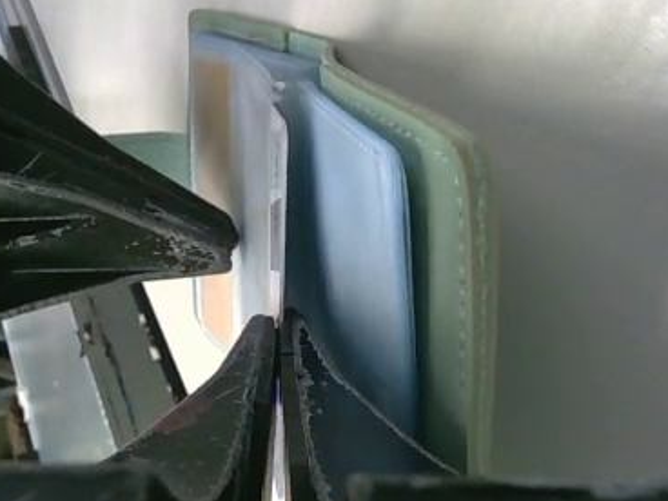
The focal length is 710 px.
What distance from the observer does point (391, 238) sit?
0.109 m

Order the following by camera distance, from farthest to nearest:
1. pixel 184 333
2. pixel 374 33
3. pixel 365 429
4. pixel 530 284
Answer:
pixel 184 333 > pixel 374 33 > pixel 530 284 > pixel 365 429

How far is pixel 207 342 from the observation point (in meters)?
0.253

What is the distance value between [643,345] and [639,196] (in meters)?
0.020

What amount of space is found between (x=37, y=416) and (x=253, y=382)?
2.325ft

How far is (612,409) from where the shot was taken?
0.103 metres

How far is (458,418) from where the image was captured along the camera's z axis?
104 millimetres

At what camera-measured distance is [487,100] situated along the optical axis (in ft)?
0.374

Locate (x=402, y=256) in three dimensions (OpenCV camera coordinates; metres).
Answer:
(0.010, 0.001, 0.109)

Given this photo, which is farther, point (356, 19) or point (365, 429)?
point (356, 19)

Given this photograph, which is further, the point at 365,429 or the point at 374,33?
the point at 374,33

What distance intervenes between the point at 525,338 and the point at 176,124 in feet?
0.537

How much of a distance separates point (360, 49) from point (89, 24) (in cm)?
22.9

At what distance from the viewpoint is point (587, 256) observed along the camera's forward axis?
0.337 feet

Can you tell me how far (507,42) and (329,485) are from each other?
2.84 inches

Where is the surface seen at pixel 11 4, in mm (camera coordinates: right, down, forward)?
(-228, -174, 486)

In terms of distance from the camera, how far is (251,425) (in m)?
0.091

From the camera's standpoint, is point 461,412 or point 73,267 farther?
point 73,267

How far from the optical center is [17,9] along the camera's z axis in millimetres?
476

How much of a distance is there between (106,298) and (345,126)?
0.925ft

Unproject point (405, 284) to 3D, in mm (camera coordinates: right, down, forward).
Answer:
(11, 5, 109)

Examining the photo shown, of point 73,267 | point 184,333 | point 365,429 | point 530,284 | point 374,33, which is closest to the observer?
point 365,429

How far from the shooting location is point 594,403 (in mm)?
106
